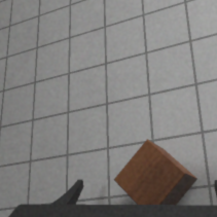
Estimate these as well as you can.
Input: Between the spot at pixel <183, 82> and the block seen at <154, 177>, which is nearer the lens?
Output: The block seen at <154, 177>.
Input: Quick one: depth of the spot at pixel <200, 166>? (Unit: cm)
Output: 17.3 centimeters.
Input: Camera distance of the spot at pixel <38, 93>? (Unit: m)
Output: 0.261 meters.
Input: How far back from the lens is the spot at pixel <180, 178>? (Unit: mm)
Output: 147 millimeters.
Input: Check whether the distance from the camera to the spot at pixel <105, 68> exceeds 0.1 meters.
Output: Yes.
